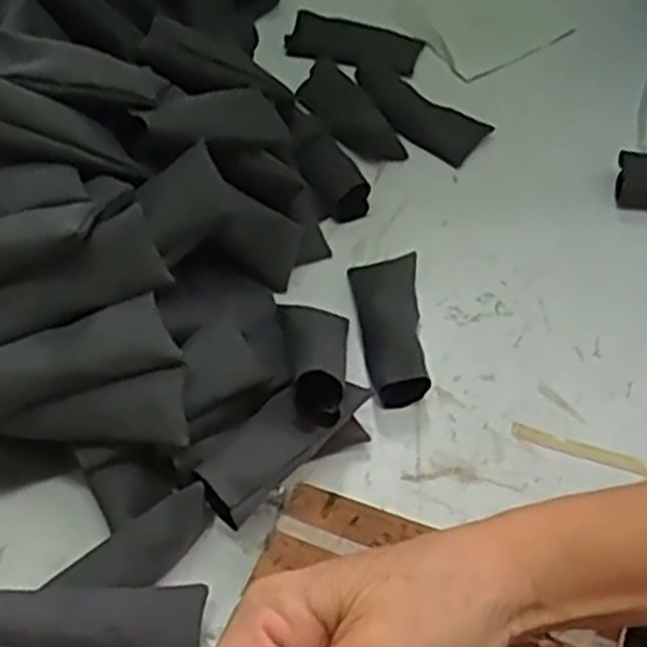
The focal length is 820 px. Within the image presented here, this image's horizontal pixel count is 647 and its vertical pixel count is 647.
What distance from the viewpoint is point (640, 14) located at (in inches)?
26.58

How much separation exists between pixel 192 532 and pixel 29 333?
12.6cm

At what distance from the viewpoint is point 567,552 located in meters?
0.26

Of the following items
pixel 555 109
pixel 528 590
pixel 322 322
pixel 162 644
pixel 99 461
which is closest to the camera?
pixel 528 590

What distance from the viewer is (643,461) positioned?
1.454 ft

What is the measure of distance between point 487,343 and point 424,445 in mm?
82

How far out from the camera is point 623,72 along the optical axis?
63.1cm

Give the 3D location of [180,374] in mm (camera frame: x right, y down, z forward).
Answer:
(-72, 27, 418)

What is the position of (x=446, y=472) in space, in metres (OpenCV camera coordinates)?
(0.068, 0.083, 0.443)

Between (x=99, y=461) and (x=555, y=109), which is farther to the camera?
(x=555, y=109)

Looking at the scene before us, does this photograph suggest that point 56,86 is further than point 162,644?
Yes

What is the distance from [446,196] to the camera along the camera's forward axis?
574 mm

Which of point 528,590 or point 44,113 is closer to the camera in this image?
point 528,590

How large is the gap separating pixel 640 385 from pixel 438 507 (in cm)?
14.5

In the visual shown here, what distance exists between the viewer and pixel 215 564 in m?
0.41

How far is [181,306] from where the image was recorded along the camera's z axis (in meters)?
0.47

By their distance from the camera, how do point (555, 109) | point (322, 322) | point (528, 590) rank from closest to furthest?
1. point (528, 590)
2. point (322, 322)
3. point (555, 109)

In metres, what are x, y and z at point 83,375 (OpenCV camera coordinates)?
(-0.117, 0.027, 0.407)

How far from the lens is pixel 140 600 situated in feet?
1.23

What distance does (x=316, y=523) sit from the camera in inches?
16.30

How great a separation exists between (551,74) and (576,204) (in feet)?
0.45

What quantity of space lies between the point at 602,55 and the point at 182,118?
1.157 ft

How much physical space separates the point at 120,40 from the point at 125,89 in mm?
112
